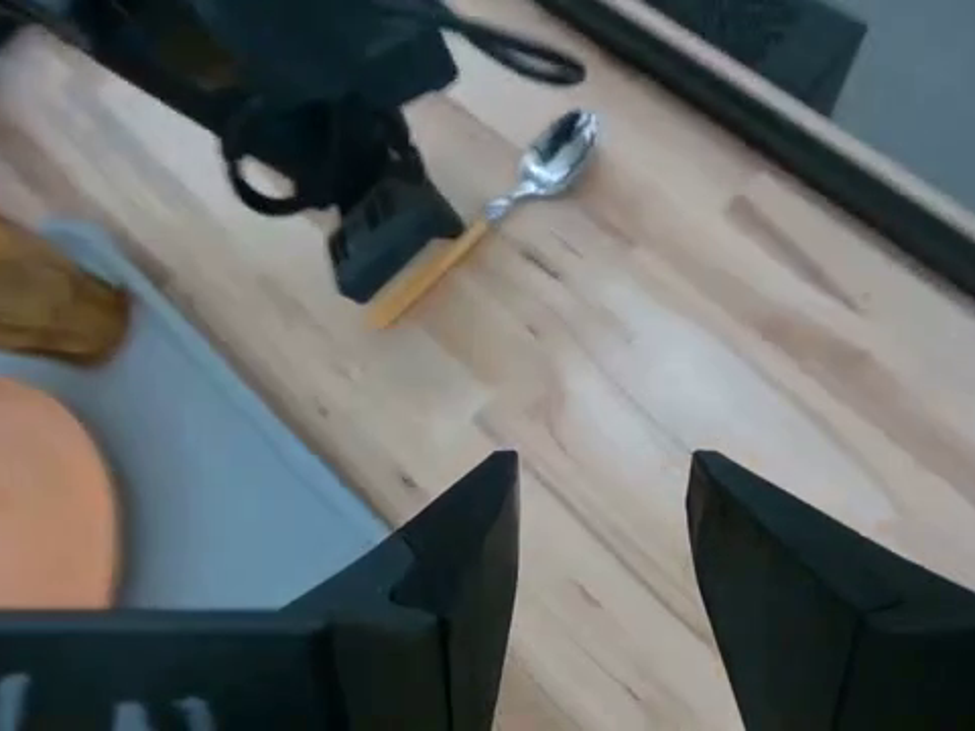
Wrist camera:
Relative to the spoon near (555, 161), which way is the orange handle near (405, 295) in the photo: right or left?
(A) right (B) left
(B)
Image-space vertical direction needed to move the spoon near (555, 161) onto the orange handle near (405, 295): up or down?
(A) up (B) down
(B)
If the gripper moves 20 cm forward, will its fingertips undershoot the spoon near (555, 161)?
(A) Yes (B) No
(A)
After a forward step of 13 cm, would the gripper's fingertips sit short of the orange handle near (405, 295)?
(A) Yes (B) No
(A)
